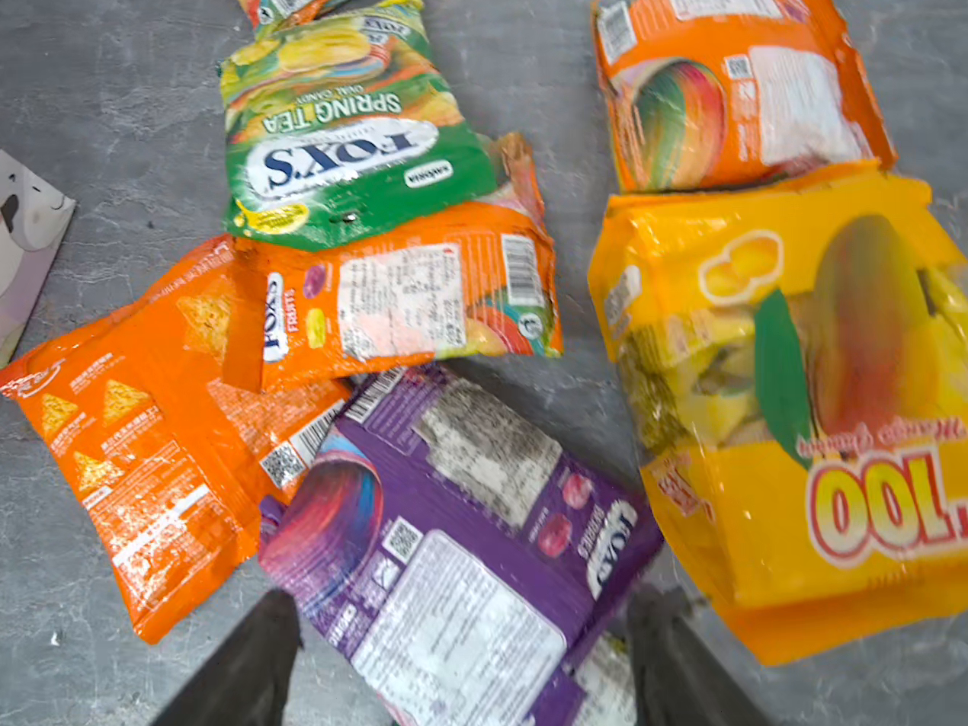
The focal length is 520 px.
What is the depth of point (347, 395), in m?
0.264
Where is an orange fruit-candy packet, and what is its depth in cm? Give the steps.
Position in the image: (735, 86)
Edges: (606, 100), (862, 63)
Size in the image = √((862 − 606)² + (100 − 63)²) = 259 px
Real size ≈ 13.9 cm
Distance = focal length × real size ÷ size in the image = 520 × 13.9 ÷ 259 = 27.9 cm
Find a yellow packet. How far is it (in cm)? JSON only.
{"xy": [872, 489], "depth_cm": 17.9}
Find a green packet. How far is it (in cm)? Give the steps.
Position in the image: (354, 149)
Edges: (225, 163), (451, 94)
Size in the image = √((451 − 225)² + (163 − 94)²) = 236 px
Real size ≈ 12.4 cm
Distance = focal length × real size ÷ size in the image = 520 × 12.4 ÷ 236 = 27.3 cm
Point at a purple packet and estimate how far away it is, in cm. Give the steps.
Position in the image: (460, 553)
Edges: (298, 491), (583, 656)
Size in the image = √((583 − 298)² + (656 − 491)²) = 329 px
Real size ≈ 12.5 cm
Distance = focal length × real size ÷ size in the image = 520 × 12.5 ÷ 329 = 19.8 cm
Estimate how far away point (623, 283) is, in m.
0.228
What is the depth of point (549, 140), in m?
0.308
